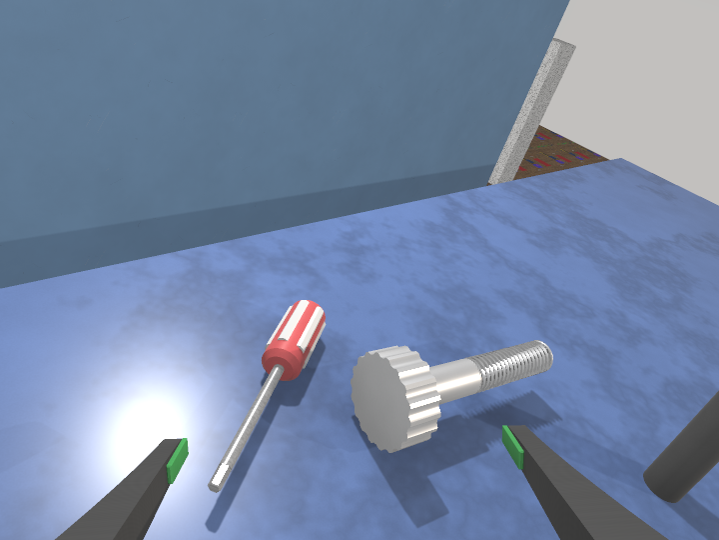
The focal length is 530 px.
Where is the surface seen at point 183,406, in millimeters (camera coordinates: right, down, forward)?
(-83, 64, 250)

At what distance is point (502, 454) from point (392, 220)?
24.3cm

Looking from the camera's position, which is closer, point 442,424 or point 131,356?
point 131,356

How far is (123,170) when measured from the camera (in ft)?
1.749

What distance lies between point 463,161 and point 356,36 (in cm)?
42.4

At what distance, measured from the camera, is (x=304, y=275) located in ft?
1.199

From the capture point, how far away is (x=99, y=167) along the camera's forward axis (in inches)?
20.23

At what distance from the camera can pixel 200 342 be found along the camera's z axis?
28.7cm

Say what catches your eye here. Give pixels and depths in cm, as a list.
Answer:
- cylinder (687, 456): 27.3 cm
- bolt (411, 396): 23.8 cm
- screwdriver (279, 365): 26.9 cm

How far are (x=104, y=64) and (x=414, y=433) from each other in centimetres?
41.8

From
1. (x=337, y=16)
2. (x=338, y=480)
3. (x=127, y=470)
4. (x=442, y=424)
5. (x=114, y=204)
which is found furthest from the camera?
(x=337, y=16)

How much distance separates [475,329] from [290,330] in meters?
0.148

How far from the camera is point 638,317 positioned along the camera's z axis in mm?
454

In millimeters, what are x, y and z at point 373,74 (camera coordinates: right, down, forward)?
(19, -259, 705)

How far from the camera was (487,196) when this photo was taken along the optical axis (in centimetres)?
59.1

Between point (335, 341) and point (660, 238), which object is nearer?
point (335, 341)

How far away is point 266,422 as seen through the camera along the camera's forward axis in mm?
256

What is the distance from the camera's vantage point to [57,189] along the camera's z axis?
498mm
